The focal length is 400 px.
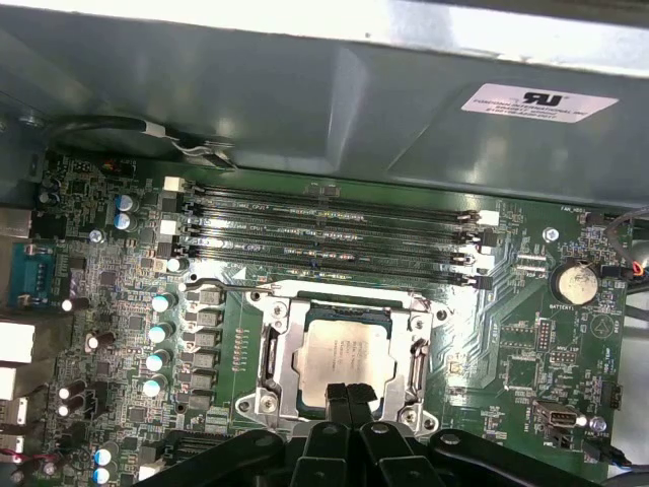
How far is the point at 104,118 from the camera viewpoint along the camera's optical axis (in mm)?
143

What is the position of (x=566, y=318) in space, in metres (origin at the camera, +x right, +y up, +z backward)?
(0.126, -0.036, -0.205)

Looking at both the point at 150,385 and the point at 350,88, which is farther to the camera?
the point at 150,385

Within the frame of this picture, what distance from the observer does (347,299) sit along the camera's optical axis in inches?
7.91

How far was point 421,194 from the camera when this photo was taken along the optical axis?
0.20 meters

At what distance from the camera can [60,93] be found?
12.6cm

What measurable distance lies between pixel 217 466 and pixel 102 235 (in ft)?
0.48

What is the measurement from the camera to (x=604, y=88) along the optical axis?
0.08 meters

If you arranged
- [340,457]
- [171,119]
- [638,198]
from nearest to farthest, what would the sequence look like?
[340,457]
[171,119]
[638,198]

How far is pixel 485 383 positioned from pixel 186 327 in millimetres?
154

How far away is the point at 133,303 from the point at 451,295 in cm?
16.0

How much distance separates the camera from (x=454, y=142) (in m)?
0.13

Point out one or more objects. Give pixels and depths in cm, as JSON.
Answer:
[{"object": "round coin battery", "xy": [573, 283], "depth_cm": 20.0}, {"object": "cpu cover", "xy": [276, 350], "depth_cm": 19.6}]

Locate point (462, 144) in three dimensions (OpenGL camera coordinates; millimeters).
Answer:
(47, 34, -133)

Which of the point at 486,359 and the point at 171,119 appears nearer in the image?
the point at 171,119

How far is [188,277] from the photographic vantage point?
20.1 centimetres

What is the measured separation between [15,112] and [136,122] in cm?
3.9

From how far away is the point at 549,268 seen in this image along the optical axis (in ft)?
0.67
